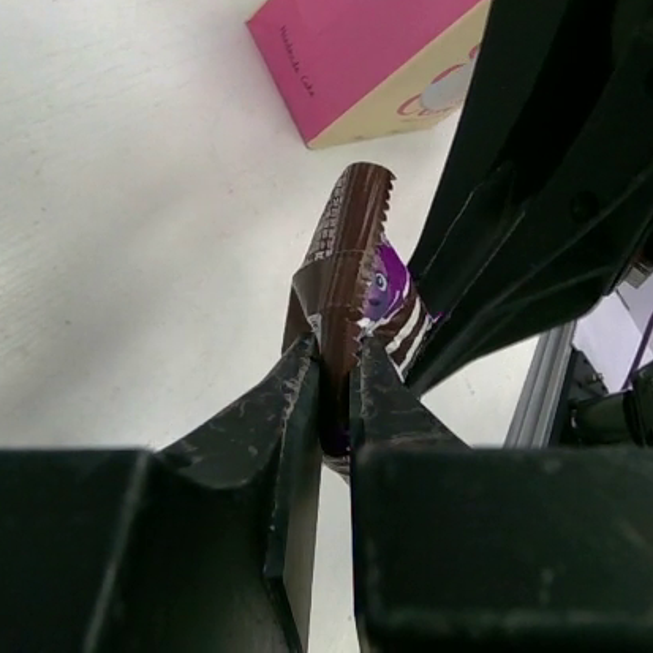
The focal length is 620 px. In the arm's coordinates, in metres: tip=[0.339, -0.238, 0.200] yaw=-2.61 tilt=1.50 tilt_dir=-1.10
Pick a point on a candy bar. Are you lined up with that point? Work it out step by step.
Candy bar: at (362, 266)
Going straight down, the gripper lands at: (45, 491)
Error right in the image ~ -0.012 m, ignoring height (the point only appears right of the landing spot because of the viewpoint)
Error up in the image ~ 0.008 m
Image right, in the arm's axes = (cos(yaw), sin(yaw)) = (cos(-2.61), sin(-2.61)) = (-0.862, -0.507)
Image up, in the arm's axes = (-sin(yaw), cos(yaw)) = (0.507, -0.862)
Move = error right * image right + error up * image up = -0.012 * (-0.862, -0.507) + 0.008 * (0.507, -0.862) = (0.014, -0.001) m
New position = tip + move = (0.339, -0.238) + (0.014, -0.001) = (0.353, -0.239) m
Distance to move = sqrt(0.014**2 + (-0.001)**2) = 0.014 m
Lined up (within 0.02 m)? 0.014 < 0.02, so yes
